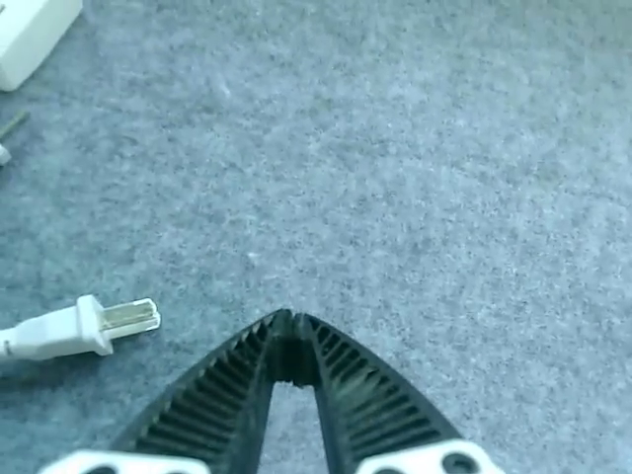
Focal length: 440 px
Can you tell how far the grey tabletop located at (x=444, y=148) is from the camera?
[a] 19.0 cm
[b] 8.8 cm
[c] 4.0 cm
Answer: a
Of pixel (x=284, y=442) and the two-prong plug located at (x=84, y=329), which one is farther from the camera?
[a] the two-prong plug located at (x=84, y=329)
[b] pixel (x=284, y=442)
Answer: b
Is pixel (x=582, y=87) nearer to the point the photo was taken from than pixel (x=457, y=456)?
[a] No
[b] Yes
Answer: a
Determine the additional camera distance of pixel (x=611, y=108) over pixel (x=443, y=194).
[a] 3.8 cm
[b] 1.8 cm
Answer: a
How far away does pixel (x=121, y=182) sit from the point where this was shot?
[a] 15.5 cm
[b] 4.0 cm
[c] 6.3 cm
[d] 9.9 cm
Answer: a
